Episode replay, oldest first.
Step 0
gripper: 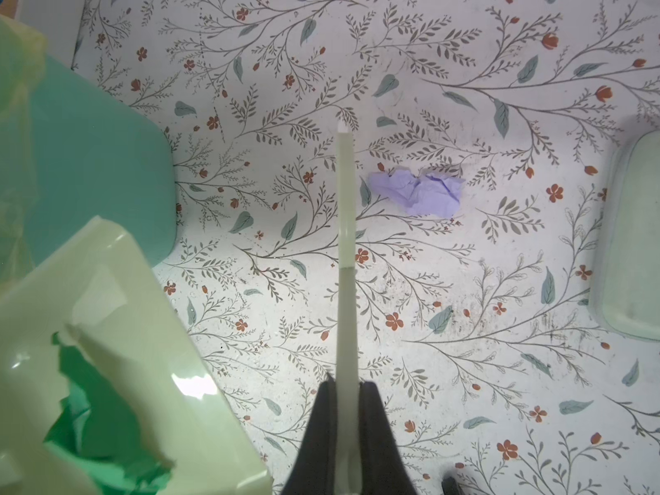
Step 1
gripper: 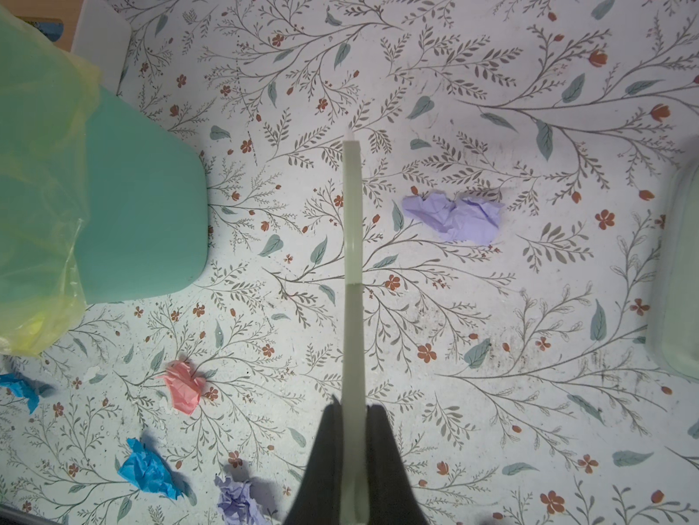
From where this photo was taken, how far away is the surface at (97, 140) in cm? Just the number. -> 23.1
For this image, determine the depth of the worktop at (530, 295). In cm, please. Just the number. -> 28.2
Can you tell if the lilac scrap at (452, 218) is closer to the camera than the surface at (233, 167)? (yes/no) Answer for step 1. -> Yes
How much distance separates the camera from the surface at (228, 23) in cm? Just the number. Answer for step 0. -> 35.5
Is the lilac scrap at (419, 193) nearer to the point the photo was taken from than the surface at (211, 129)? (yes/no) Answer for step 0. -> Yes
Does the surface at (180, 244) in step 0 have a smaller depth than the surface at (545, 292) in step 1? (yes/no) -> No
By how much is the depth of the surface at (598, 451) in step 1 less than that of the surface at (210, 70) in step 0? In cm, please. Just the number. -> 9.8
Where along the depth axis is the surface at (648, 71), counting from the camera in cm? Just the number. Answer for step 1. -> 26.8
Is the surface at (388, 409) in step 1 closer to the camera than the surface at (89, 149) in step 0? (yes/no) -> No
